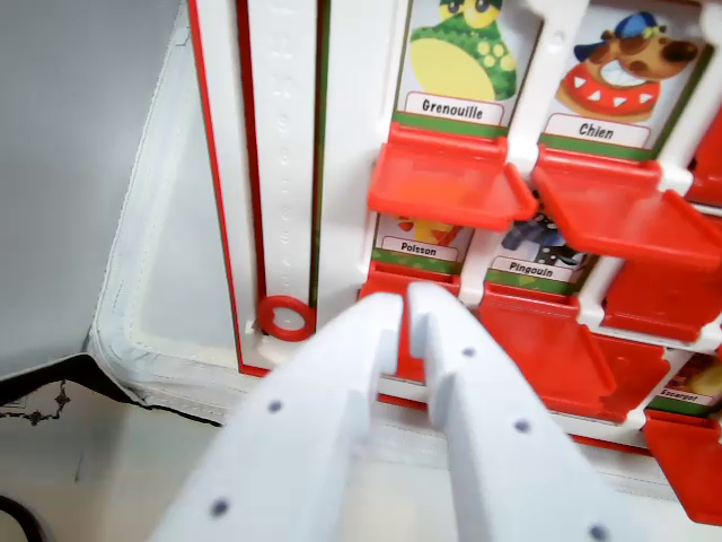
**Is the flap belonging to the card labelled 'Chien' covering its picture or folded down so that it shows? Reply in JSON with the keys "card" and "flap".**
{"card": "Chien", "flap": "folded down"}

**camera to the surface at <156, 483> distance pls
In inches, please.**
6.4

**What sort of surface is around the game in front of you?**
The game is on a pale, whitish surface with stitched edging.

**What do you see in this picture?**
Your white gripper fingers are in front of a white plastic game board with red flaps and cartoon animal cards labelled in French, and a red ring sits on a white strip along its left side.

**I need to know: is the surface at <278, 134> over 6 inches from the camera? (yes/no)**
no

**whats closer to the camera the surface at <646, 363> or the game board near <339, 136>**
game board near <339, 136>

